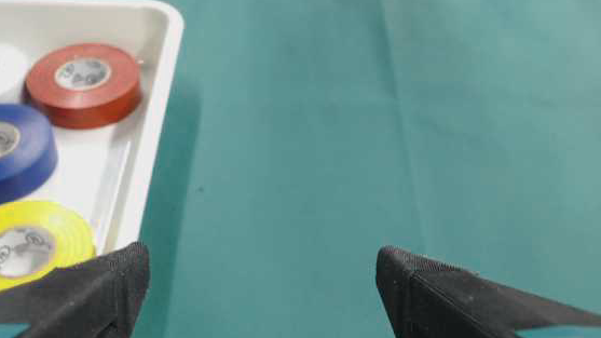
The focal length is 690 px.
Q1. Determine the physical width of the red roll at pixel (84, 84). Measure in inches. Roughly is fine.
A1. ~3 inches.

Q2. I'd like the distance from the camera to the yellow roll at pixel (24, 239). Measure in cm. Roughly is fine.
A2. ~37 centimetres.

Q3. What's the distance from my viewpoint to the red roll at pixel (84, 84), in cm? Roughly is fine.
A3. ~46 centimetres.

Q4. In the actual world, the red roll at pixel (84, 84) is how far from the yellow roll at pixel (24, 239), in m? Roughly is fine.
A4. ~0.14 metres.

